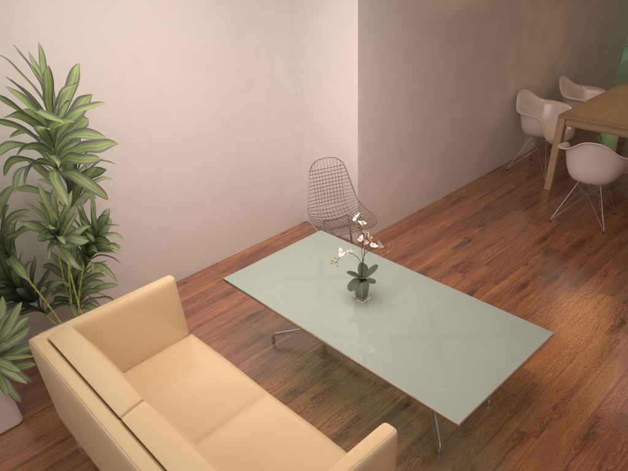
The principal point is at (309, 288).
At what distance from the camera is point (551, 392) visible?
3.42 m

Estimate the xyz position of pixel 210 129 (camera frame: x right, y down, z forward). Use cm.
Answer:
(-81, -128, 437)

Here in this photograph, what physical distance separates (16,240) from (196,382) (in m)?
1.70

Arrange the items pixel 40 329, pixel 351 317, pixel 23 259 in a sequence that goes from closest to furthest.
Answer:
pixel 351 317, pixel 23 259, pixel 40 329

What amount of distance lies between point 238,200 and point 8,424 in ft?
8.33

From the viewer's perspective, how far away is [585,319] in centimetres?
401

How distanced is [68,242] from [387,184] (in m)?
2.95

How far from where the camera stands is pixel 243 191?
15.9ft

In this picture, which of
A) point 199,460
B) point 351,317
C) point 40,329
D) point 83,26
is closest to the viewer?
point 199,460

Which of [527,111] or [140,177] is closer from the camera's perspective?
[140,177]

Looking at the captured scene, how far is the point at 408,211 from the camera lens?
18.1 ft

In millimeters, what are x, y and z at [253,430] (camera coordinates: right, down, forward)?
(-285, 716, 2727)

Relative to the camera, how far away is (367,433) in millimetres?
3210

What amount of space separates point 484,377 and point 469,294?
1688mm

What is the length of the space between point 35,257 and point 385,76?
10.00 ft

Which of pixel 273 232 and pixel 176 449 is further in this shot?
pixel 273 232

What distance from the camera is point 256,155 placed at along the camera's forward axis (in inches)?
189

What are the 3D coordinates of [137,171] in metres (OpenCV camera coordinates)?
(-1.30, -0.88, 4.07)

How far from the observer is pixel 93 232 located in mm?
3312

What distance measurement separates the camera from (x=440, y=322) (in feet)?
10.3

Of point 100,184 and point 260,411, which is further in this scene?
point 100,184

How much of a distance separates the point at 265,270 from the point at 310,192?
1.82 m

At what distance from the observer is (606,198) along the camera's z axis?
5.68 metres
